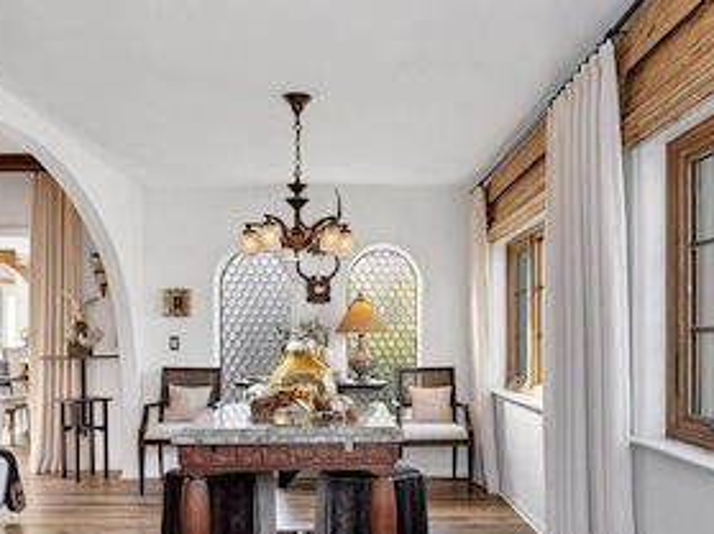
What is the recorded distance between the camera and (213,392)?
6.33 meters

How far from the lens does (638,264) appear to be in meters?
3.03

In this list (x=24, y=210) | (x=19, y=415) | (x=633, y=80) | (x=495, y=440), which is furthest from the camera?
(x=19, y=415)

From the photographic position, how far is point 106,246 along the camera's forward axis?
5.90m

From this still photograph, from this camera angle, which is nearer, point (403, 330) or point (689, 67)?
point (689, 67)

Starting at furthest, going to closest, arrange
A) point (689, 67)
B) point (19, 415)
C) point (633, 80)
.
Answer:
1. point (19, 415)
2. point (633, 80)
3. point (689, 67)

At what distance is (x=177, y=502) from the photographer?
3.66 metres

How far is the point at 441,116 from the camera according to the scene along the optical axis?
14.9 feet

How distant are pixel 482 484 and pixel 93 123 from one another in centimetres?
402

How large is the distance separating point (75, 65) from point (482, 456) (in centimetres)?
416

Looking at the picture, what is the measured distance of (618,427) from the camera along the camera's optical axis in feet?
9.53

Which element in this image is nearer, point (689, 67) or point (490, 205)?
point (689, 67)

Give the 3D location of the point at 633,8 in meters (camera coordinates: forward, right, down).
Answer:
(3.03, 1.10, -1.01)

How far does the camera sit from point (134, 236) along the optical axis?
21.0 ft

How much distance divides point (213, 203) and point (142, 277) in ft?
3.04

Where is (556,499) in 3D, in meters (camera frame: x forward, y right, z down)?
(3.52, 0.99, 1.16)

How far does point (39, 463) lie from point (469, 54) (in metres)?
5.33

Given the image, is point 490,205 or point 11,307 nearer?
point 490,205

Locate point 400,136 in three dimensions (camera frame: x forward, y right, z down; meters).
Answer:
(5.00, 0.29, -0.85)

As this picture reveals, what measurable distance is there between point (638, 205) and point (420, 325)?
146 inches

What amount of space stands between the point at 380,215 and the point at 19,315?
9387 millimetres

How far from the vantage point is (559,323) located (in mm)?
3611

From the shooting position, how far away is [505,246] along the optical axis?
598 cm
